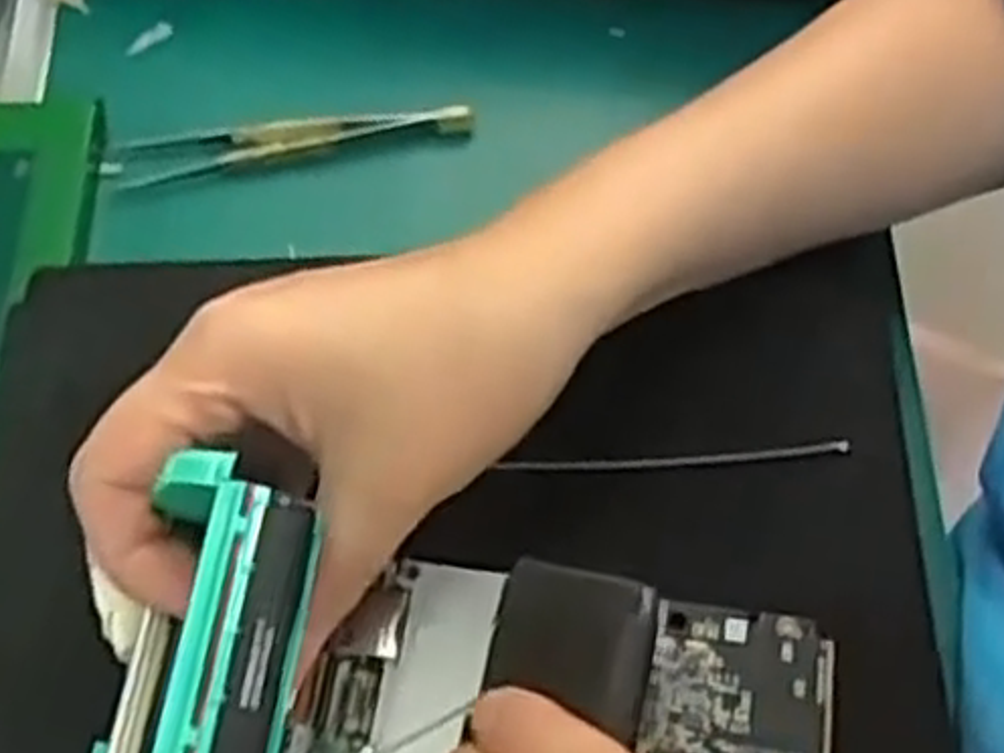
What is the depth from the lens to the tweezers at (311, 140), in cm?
46.9
